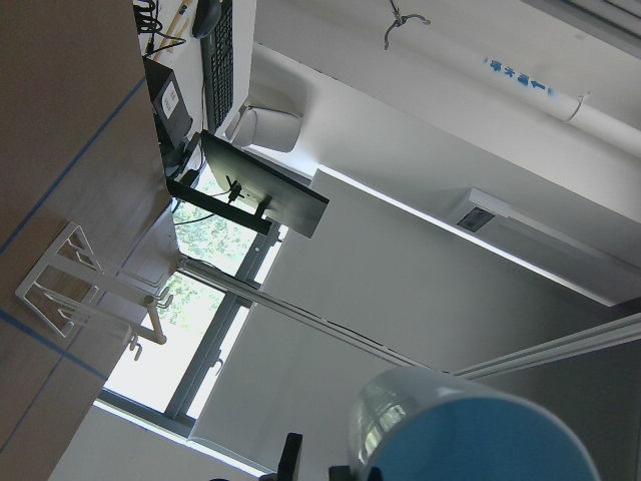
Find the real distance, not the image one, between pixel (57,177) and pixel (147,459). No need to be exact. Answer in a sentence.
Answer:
The vector from pixel (57,177) to pixel (147,459) has a length of 2.0 m.
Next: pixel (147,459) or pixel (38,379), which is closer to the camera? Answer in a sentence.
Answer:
Looking at pixel (147,459) and pixel (38,379), the camera sits closer to pixel (38,379).
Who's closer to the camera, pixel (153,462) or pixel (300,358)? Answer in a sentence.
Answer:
Pixel (153,462) and pixel (300,358) differ in depth, and the closer of them is pixel (153,462).
